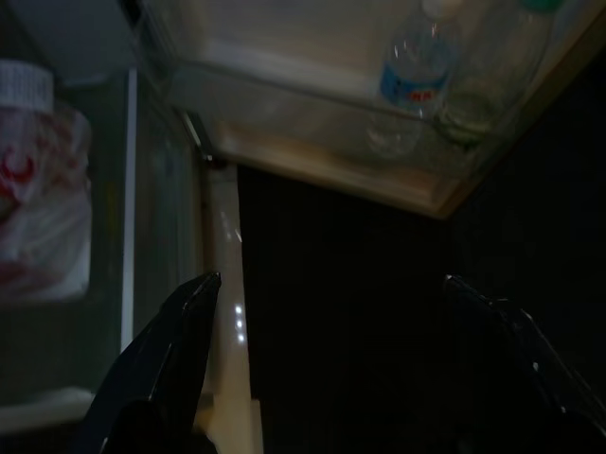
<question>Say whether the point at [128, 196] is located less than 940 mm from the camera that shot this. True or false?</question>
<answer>true</answer>
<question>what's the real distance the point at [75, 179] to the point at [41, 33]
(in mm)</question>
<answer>210 mm</answer>
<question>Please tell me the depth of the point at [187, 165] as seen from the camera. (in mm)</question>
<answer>Somewhere near 784 mm.</answer>
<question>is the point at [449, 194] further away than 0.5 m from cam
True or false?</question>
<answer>true</answer>
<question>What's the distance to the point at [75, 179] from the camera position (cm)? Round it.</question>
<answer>Maybe 48 cm.</answer>
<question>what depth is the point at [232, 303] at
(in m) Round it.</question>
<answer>Somewhere near 0.76 m.</answer>
